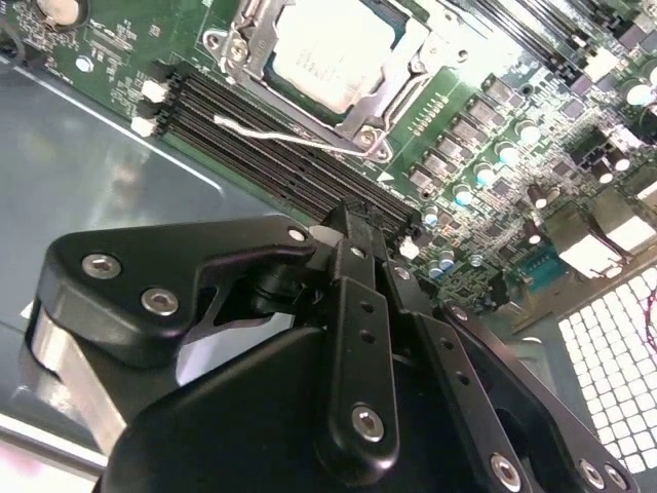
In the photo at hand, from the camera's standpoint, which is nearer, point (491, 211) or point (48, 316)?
point (48, 316)

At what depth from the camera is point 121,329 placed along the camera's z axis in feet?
0.212

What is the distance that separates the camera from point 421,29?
6.34 inches

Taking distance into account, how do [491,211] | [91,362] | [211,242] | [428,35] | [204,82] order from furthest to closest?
[491,211] > [204,82] > [428,35] > [211,242] > [91,362]

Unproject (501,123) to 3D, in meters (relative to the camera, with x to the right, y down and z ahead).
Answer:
(0.080, -0.055, 0.184)

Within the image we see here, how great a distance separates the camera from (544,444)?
8.5 cm

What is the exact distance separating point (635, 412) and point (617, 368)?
19mm

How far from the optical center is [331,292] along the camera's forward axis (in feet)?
0.322

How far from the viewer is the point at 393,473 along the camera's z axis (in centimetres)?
6.3

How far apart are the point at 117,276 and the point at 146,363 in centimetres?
1.6

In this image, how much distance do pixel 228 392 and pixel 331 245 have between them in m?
0.067

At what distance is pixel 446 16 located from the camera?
0.161m

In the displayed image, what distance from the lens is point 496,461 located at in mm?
66

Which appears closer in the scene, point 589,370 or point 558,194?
point 589,370

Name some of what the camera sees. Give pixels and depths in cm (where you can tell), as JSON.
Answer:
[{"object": "thin pale wire", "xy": [277, 133]}, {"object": "cpu cover", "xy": [396, 87], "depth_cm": 17.7}]

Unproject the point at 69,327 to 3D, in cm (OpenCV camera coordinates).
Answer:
(-4.3, 1.4, 6.7)

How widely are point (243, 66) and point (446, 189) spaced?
0.375ft

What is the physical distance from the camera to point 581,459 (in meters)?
0.080
